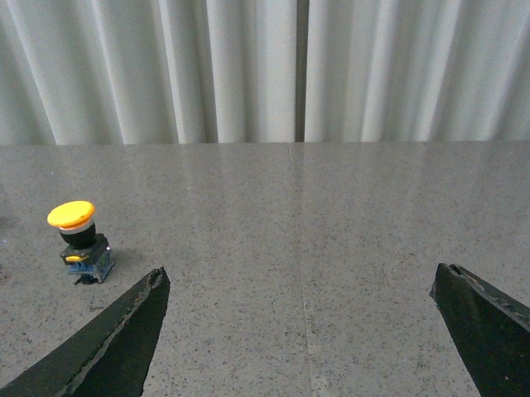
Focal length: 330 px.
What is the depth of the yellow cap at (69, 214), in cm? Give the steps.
True size ~ 3.8 cm
Edge pixels: (49, 214), (92, 214)
Size in the image = 92 - 49 = 43 px
Depth = focal length * true size / size in the image = 330 * 3.8 / 43 = 29.2 cm
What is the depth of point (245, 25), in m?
0.59
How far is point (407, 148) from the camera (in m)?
0.62
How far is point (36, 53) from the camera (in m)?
0.59
